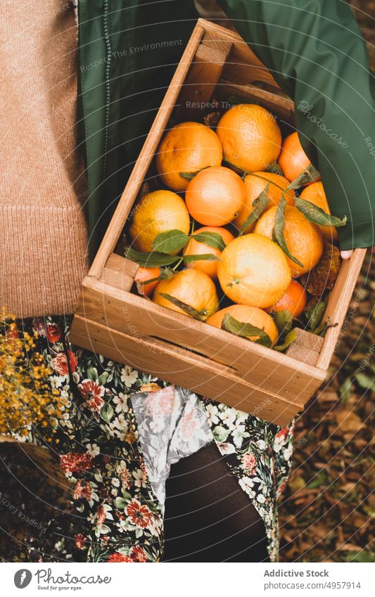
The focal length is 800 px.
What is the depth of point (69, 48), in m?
0.945
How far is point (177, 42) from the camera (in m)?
0.977
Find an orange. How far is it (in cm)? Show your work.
Position in the image: (254, 271)
Edge pixels: (228, 245), (279, 297)
Apparent span = sqrt((279 - 228)**2 + (297 - 245)**2) = 73 px
Real span ~ 7.2 cm
Distance from the camera = focal length * real span / apparent span = 800 * 7.2 / 73 = 78.9 cm
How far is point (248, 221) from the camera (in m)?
0.828
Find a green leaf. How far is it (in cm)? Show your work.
Position in the image: (280, 230)
Edge pixels: (283, 194), (300, 266)
Apparent span = sqrt((300 - 283)**2 + (266 - 194)**2) = 74 px
Real span ~ 7.5 cm
Distance from the camera = focal length * real span / apparent span = 800 * 7.5 / 74 = 81.1 cm
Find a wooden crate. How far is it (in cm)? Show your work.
Position in the image: (183, 334)
Edge pixels: (200, 19), (211, 396)
Apparent span = sqrt((211 - 200)**2 + (396 - 19)**2) = 377 px
Real span ~ 38.7 cm
Distance from the camera = focal length * real span / apparent span = 800 * 38.7 / 377 = 82.1 cm
